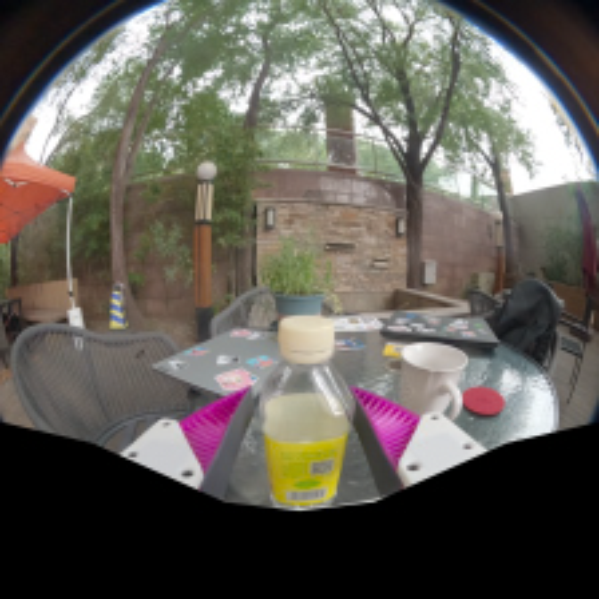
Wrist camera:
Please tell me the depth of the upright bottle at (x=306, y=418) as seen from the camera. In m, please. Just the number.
0.12
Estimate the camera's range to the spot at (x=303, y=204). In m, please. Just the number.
3.39
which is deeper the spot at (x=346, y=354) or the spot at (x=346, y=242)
spot at (x=346, y=242)
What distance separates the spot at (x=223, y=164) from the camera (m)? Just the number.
2.65
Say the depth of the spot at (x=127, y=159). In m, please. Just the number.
2.14
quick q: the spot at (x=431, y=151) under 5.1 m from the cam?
yep
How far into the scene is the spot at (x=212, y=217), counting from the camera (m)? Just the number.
2.68
